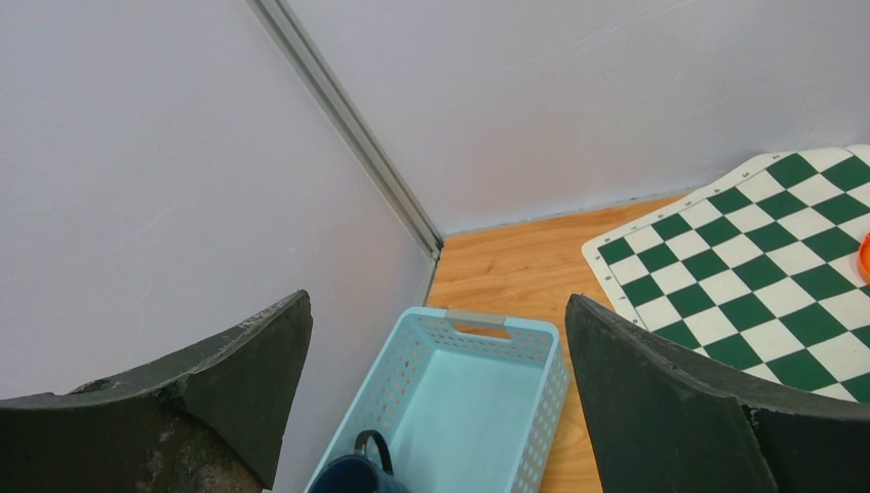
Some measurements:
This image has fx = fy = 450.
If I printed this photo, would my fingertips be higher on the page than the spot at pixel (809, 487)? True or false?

True.

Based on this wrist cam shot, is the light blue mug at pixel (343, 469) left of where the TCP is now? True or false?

True.

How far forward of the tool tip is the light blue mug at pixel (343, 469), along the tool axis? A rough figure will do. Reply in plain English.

The gripper's remaining advance to be level with the light blue mug at pixel (343, 469) is 0.03 meters.

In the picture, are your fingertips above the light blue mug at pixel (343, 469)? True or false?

True.

